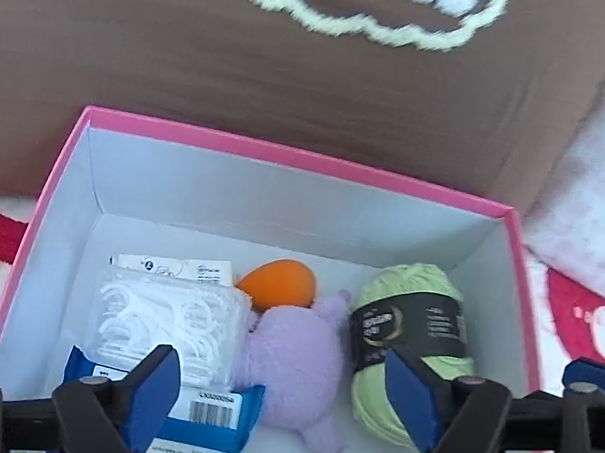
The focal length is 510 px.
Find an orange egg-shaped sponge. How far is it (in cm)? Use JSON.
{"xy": [278, 283], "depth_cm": 33.4}
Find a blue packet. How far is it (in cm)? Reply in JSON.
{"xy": [197, 445], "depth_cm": 27.0}
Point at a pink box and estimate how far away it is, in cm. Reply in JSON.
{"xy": [272, 152], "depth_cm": 30.1}
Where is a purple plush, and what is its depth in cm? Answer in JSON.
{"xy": [294, 369], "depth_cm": 29.9}
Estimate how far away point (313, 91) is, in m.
0.293
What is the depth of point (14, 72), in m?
0.274
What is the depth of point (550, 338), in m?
0.404
